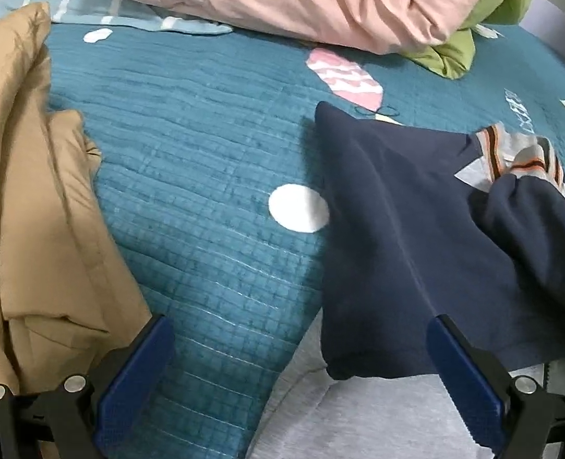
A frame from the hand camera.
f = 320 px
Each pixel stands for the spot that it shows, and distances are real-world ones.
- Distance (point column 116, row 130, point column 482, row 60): 0.537 m.
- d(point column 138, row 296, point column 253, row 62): 0.261 m.
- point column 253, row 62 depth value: 0.302 m.
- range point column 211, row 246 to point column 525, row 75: 0.610 m.
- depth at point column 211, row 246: 0.203 m.
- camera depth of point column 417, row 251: 0.204 m.
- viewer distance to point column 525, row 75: 0.414 m.
